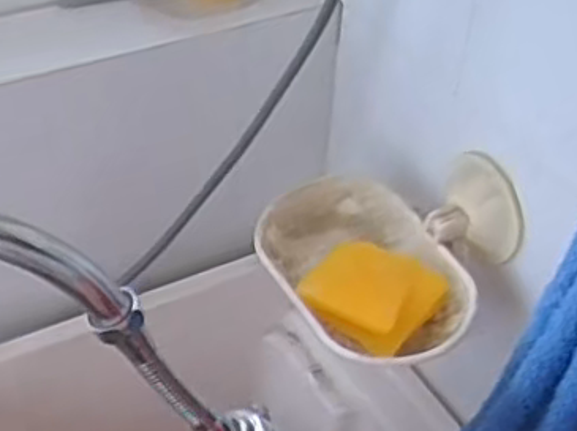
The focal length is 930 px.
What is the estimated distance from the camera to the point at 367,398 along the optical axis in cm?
68.1

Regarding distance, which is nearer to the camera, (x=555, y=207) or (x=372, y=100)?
(x=555, y=207)

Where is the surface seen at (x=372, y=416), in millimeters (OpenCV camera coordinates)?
(61, 146, 674)

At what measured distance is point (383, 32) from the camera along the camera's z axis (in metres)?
0.598

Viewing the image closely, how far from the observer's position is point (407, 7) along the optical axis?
1.856 ft

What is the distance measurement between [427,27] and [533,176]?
109 millimetres

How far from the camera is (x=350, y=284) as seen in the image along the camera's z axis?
0.517 m

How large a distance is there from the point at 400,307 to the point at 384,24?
0.189 meters

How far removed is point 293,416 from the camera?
720 millimetres

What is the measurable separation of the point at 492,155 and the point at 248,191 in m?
0.246

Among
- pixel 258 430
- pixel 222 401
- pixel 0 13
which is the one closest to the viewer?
pixel 258 430

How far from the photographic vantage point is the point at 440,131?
573 mm

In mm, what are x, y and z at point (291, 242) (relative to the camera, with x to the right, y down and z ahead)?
(2, 16, 562)

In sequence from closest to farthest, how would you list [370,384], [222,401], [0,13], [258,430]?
[258,430], [0,13], [370,384], [222,401]

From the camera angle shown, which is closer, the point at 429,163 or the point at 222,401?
the point at 429,163

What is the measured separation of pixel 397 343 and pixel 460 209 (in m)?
0.095

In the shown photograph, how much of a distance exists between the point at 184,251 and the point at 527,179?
0.284m

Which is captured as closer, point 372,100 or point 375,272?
point 375,272

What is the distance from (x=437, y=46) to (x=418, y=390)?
259 mm

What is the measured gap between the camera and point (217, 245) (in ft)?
2.320

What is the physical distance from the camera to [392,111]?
61.4 centimetres

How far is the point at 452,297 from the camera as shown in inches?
20.78

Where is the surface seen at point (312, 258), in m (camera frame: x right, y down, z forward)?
(0.014, 0.026, 0.555)
